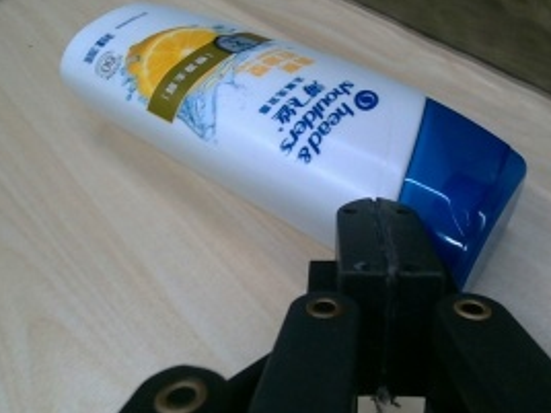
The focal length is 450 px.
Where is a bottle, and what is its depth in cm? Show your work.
Location: (288, 124)
Endpoints: (253, 200), (326, 55)
Span in the image = sqrt((326 - 253)^2 + (200 - 55)^2) = 162 px
True span ≈ 4.8 cm
Depth = focal length * true span / span in the image = 450 * 4.8 / 162 = 13.3 cm
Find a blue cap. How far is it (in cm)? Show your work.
Location: (465, 169)
Endpoints: (408, 173), (502, 223)
Span in the image = sqrt((502 - 408)^2 + (223 - 173)^2) = 106 px
True span ≈ 2.2 cm
Depth = focal length * true span / span in the image = 450 * 2.2 / 106 = 9.3 cm
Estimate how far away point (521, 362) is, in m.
0.058
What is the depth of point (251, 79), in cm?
13.6
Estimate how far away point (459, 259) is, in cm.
8.8
